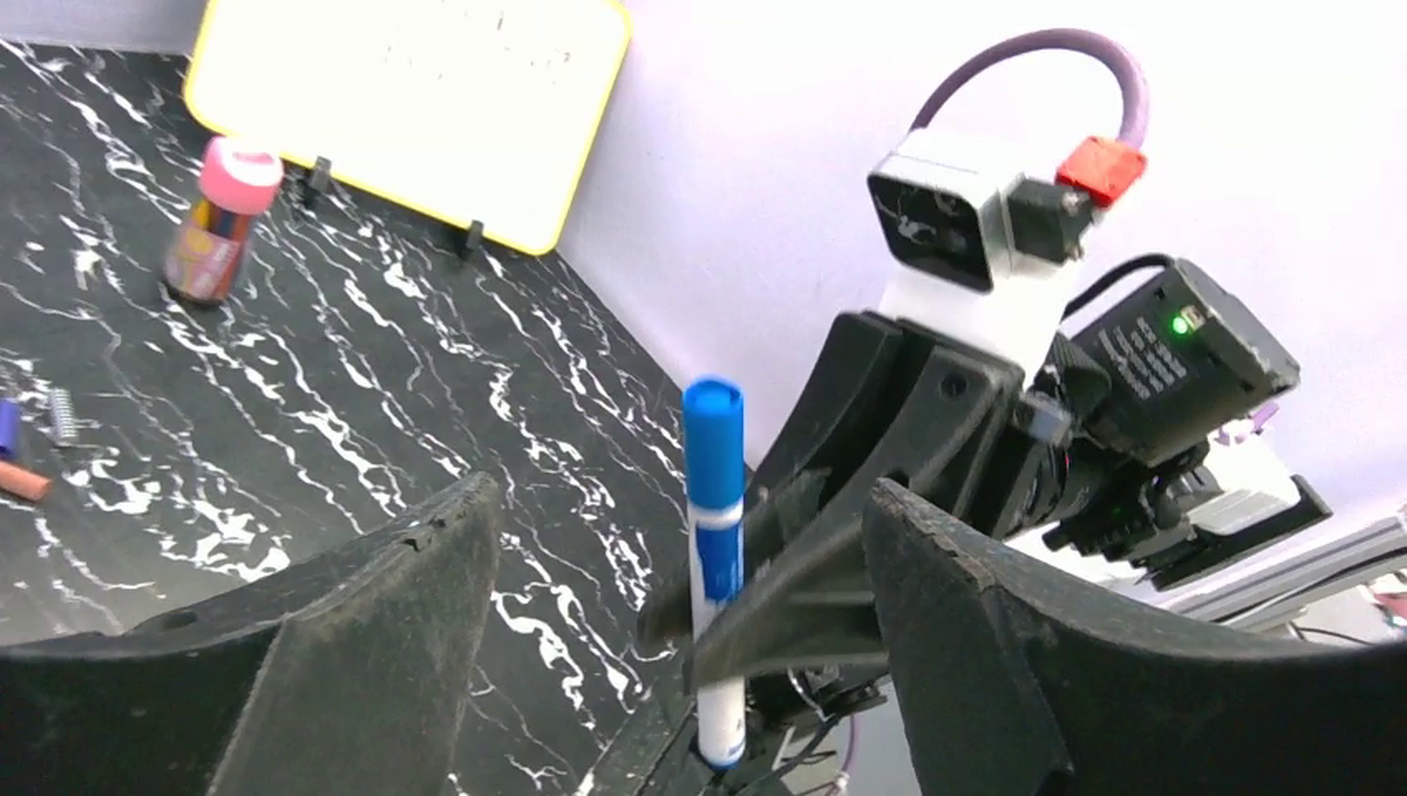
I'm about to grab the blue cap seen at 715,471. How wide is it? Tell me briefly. It's about 1.4 cm across.
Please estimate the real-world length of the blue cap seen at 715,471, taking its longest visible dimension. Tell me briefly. Around 3.3 cm, longest side.
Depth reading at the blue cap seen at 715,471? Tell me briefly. The depth is 17.4 cm.
